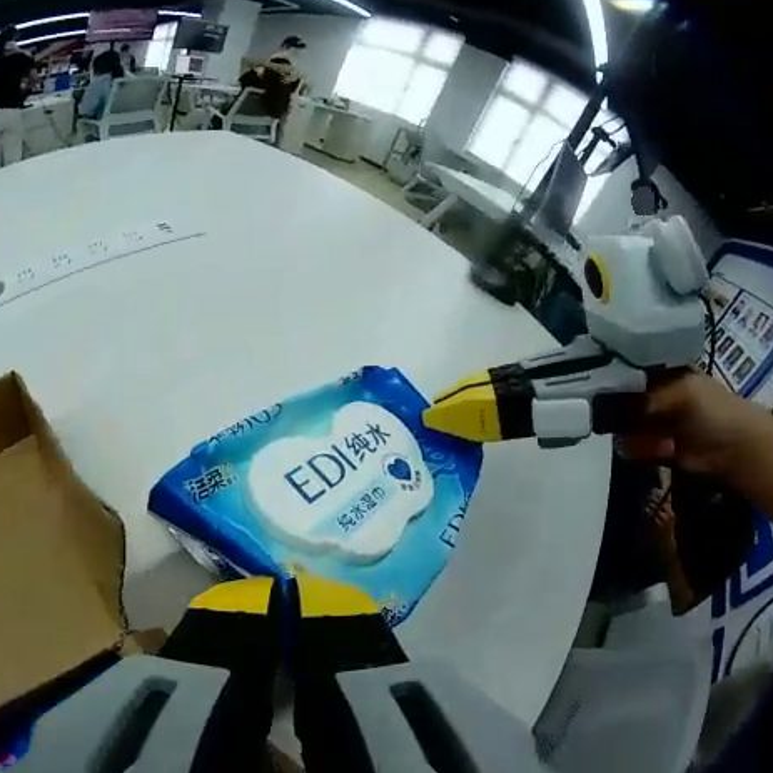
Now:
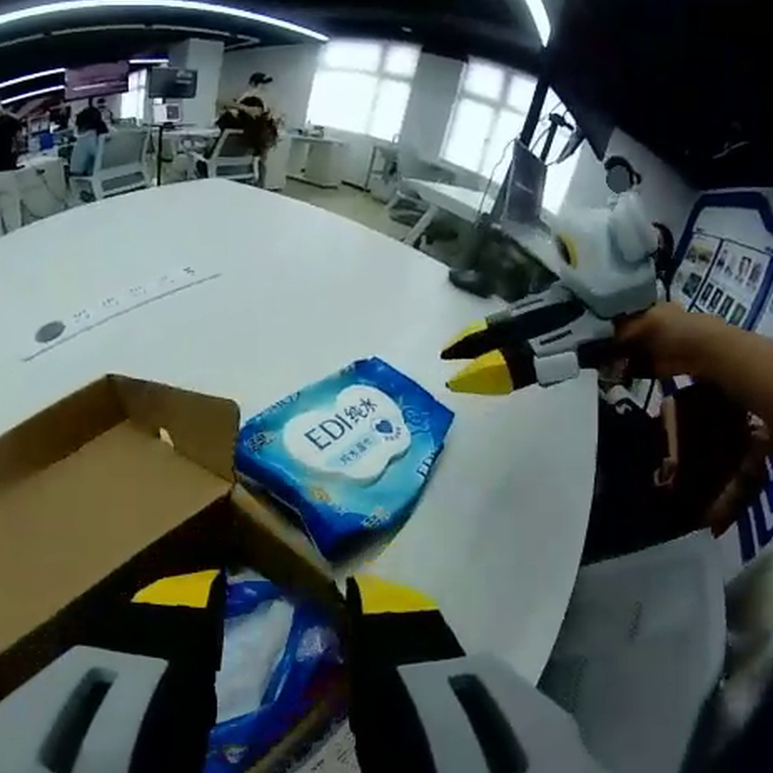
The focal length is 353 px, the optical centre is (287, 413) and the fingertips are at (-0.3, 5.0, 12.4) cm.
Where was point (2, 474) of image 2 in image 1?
out of view
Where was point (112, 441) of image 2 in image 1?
[14, 464]
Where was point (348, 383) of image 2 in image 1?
[349, 398]
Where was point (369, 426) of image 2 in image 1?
[380, 467]
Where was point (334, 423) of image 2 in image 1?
[330, 459]
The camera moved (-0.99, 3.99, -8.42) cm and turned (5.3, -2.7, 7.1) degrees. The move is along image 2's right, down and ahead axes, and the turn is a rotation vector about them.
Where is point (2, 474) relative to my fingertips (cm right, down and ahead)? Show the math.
Same point in image 1: out of view, so can't triangulate
Depth by eye ≈ 19.4 cm
Right of the camera ≈ -21.0 cm
Down from the camera ≈ 4.5 cm
From the fingertips = (right, down, depth) - fingertips = (-21.0, 4.5, 19.4) - (-0.3, 5.0, 12.4) = (-20.7, -0.5, 7.0) cm
Between the fingers? no
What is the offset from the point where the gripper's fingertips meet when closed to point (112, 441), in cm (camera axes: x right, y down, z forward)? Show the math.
Same point in image 1: (14, 464)
Lens distortion: too large to triangulate
Depth by eye ≈ 23.2 cm
Right of the camera ≈ -12.6 cm
Down from the camera ≈ 2.0 cm
From the fingertips = (right, down, depth) - fingertips = (-12.6, 2.0, 23.2) - (-0.3, 5.0, 12.4) = (-12.3, -3.0, 10.8) cm
Between the fingers? no
